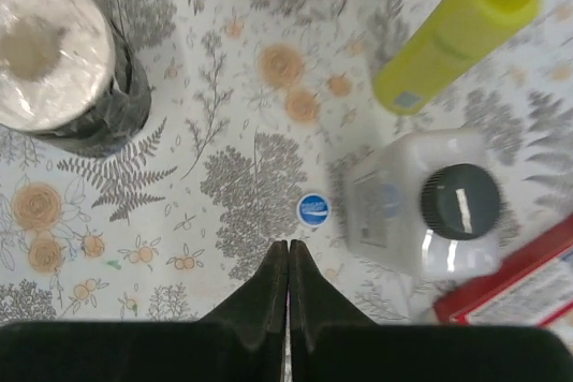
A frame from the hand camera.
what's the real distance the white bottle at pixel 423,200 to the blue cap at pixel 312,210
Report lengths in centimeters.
15.7

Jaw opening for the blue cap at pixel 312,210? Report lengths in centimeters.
2.8

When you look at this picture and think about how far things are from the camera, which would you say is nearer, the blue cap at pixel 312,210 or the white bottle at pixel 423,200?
white bottle

